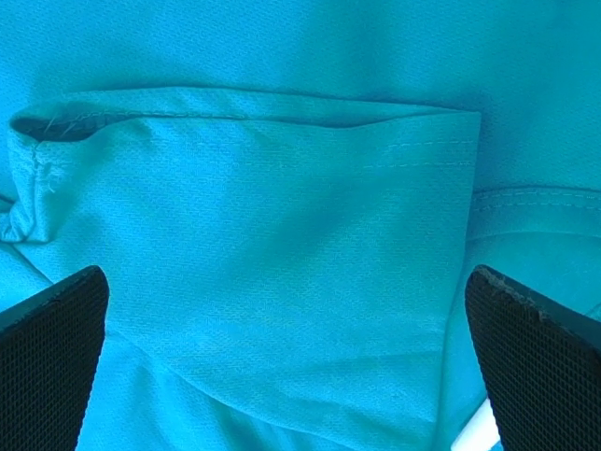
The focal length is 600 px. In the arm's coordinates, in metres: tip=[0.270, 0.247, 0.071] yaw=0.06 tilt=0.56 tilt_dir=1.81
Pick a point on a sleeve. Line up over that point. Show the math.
Sleeve: at (263, 206)
Where the gripper would land: (310, 202)
Offset right in the picture ~ -0.016 m
Offset up in the picture ~ -0.002 m
Picture right, in the arm's axes = (cos(yaw), sin(yaw)) = (cos(0.06), sin(0.06)) = (0.998, 0.060)
Picture up, in the arm's axes = (-sin(yaw), cos(yaw)) = (-0.060, 0.998)
Move = offset right * picture right + offset up * picture up = -0.016 * (0.998, 0.060) + (-0.002) * (-0.060, 0.998) = (-0.016, -0.003) m
Target = tip + move = (0.270, 0.247) + (-0.016, -0.003) = (0.254, 0.244) m
Length of the move = sqrt((-0.016)**2 + (-0.003)**2) = 0.016 m
Lined up before moving (within 0.02 m)? 0.016 < 0.02, so yes
